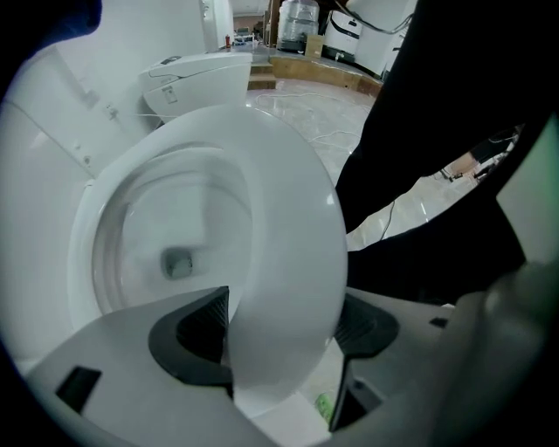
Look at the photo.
In this image, the depth of the surface at (383, 220) is roughly 26.0 in.
The vector from the surface at (383, 220) to the surface at (280, 103) has a length of 47.6 in.
Seen from the camera, the surface at (383, 218) lies at a depth of 26.1 in.
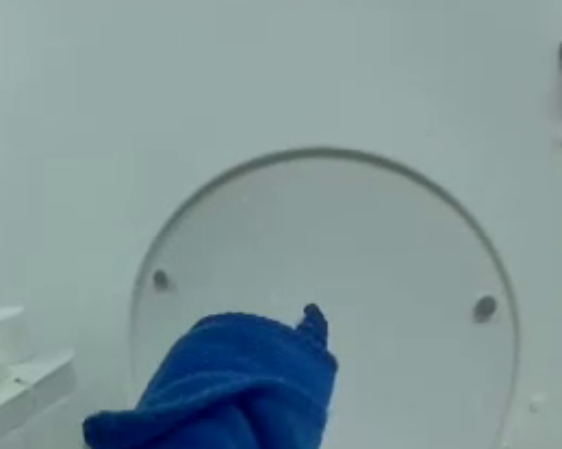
In this image, the depth of the surface at (79, 439) is roughly 19.9 in.
The vector from the surface at (313, 74) to the surface at (79, 439) has a length of 34.6 in.
Seen from the camera, the surface at (163, 139) lies at a depth of 27.5 in.
